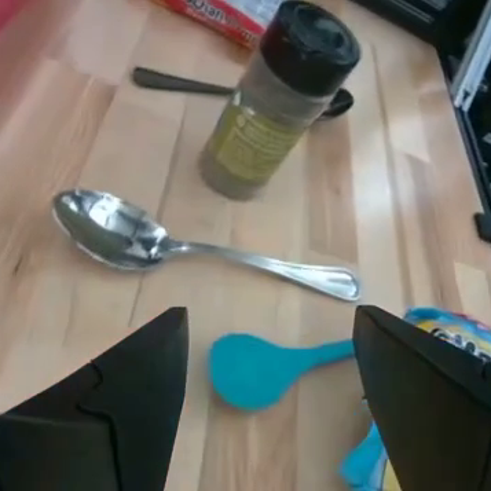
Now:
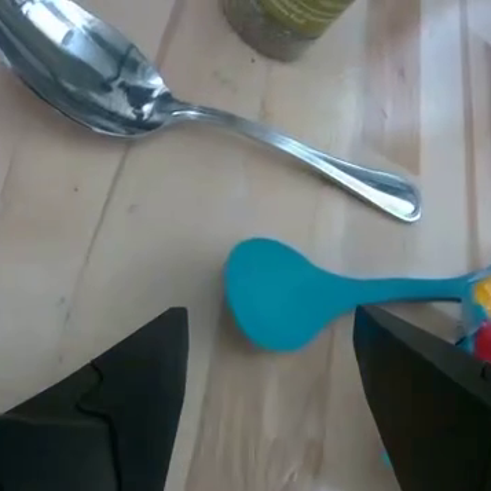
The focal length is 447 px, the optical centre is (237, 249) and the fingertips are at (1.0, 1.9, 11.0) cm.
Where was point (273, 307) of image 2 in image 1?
[246, 375]
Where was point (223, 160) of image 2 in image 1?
[206, 276]
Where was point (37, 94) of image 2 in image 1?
[87, 252]
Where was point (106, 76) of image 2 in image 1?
[129, 235]
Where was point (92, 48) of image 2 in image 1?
[120, 222]
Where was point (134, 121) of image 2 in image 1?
[146, 259]
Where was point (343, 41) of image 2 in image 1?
[289, 179]
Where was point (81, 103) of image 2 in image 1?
[114, 254]
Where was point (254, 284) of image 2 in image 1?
[231, 365]
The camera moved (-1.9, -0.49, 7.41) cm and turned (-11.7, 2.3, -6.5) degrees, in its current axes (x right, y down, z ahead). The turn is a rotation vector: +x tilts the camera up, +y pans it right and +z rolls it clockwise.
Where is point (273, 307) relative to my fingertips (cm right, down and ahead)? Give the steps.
Same point in image 1: (246, 375)
Lens distortion: small
Corrected for the turn = (246, 375) rotated by (11.7, -2.3, 6.5) degrees = (219, 280)
Shift in x = 219 − 273 = -54 px
Pixels from centre = 219 − 237 = -18 px
Depth = (focal length × move right − pixels from centre × move ahead) / shift = (447 × (-1.9) − (-18) × 7.41) / (-54) = (-849.3 − (-133.38)) / (-54) = -715.92 / (-54) = 13.3 cm
Right of the camera = (x − centre x) × depth / focal length = (273 − 237) × 13.3 / 447 = 1.1 cm
Down from the camera = (y − centre y) × depth / focal length = (307 − 249) × 13.3 / 447 = 1.7 cm
Offset = (right, down, depth) − fingertips = (1.1, 1.7, 13.3) − (1.0, 1.9, 11.0) = (0.1, -0.2, 2.3) cm
Between the fingers? no
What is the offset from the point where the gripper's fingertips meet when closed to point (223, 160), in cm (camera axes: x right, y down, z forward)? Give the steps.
Same point in image 1: (206, 276)
Lens distortion: small
Corrected for the turn = (206, 276) rotated by (11.7, -2.3, 6.5) degrees = (190, 180)
Shift in x = 190 − 223 = -33 px
Pixels from centre = 190 − 237 = -47 px
Depth = (focal length × move right − pixels from centre × move ahead) / shift = (447 × (-1.9) − (-47) × 7.41) / (-33) = (-849.3 − (-348.27)) / (-33) = -501.03 / (-33) = 15.2 cm
Right of the camera = (x − centre x) × depth / focal length = (223 − 237) × 15.2 / 447 = -0.5 cm
Down from the camera = (y − centre y) × depth / focal length = (160 − 249) × 15.2 / 447 = -3.0 cm
Offset = (right, down, depth) − fingertips = (-0.5, -3.0, 15.2) − (1.0, 1.9, 11.0) = (-1.5, -4.9, 4.2) cm
Between the fingers? no
